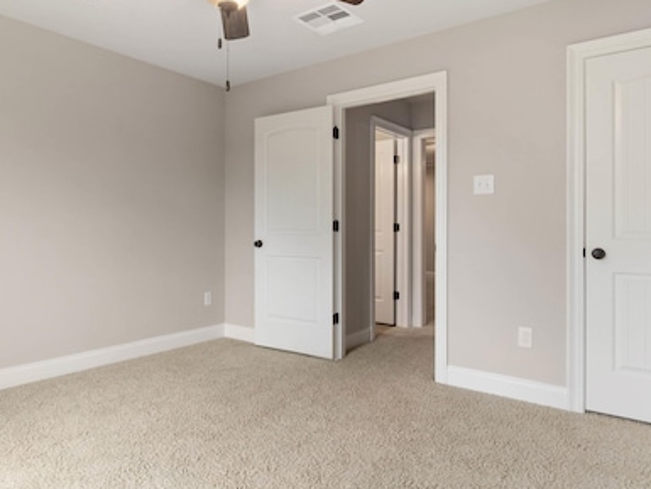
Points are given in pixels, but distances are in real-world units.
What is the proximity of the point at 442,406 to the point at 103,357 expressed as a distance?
7.97ft

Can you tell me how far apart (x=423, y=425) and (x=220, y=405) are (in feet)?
3.78

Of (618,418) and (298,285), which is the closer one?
(618,418)

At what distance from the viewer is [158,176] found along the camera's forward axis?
3806 mm

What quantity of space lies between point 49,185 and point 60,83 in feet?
2.37

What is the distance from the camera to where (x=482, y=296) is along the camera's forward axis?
3.14 metres

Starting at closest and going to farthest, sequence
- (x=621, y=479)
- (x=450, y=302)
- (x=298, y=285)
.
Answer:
(x=621, y=479) → (x=450, y=302) → (x=298, y=285)

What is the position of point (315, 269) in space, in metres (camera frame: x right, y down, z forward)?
(-0.10, 0.20, 3.83)

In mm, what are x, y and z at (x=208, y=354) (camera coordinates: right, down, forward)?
(-980, 906, 3807)

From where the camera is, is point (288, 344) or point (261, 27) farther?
point (288, 344)

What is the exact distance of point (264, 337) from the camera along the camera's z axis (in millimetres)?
4090

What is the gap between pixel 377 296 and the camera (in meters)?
5.27

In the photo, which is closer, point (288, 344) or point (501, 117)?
point (501, 117)

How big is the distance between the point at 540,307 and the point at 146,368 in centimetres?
270

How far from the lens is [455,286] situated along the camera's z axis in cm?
322

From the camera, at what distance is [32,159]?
2.98m

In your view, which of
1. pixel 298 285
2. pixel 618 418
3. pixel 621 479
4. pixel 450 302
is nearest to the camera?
pixel 621 479

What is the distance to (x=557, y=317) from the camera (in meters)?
2.89

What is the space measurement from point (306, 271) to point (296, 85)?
1593mm

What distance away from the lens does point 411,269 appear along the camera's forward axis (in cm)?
516

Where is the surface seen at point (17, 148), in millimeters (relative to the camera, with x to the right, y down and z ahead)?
(-2044, -638, 2898)

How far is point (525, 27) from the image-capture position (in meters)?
2.95

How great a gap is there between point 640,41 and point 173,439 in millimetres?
3176
